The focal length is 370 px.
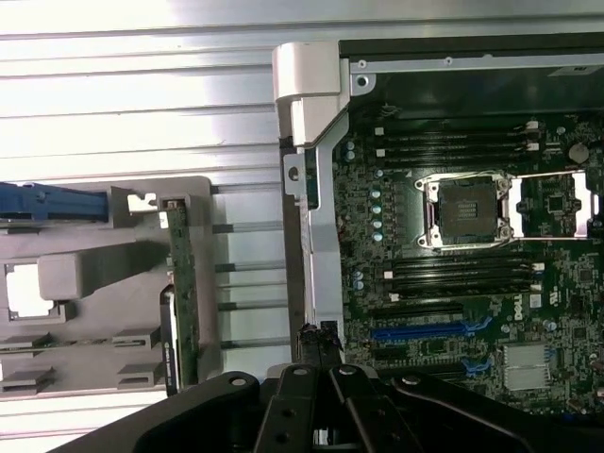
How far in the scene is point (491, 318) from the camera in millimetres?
367

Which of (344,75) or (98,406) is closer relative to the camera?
(344,75)

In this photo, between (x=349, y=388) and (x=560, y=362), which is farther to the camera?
(x=560, y=362)

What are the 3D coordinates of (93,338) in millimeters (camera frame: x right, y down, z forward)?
(-208, 108, 369)

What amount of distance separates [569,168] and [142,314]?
450mm

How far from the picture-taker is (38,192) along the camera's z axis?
0.239 m

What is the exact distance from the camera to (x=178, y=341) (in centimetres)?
29.7

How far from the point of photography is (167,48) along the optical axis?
368 millimetres

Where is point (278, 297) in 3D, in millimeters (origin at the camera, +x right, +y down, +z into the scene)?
(-23, 68, 380)

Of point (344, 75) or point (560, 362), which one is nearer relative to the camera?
point (344, 75)

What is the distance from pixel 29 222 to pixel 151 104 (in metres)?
0.173

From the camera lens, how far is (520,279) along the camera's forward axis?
1.186ft

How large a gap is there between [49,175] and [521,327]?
1.635 ft

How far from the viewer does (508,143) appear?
35.9 centimetres

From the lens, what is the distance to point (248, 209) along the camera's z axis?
0.377 metres

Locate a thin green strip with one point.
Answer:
[184,301]

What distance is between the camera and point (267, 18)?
0.369 m

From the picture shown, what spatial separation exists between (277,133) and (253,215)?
0.086m
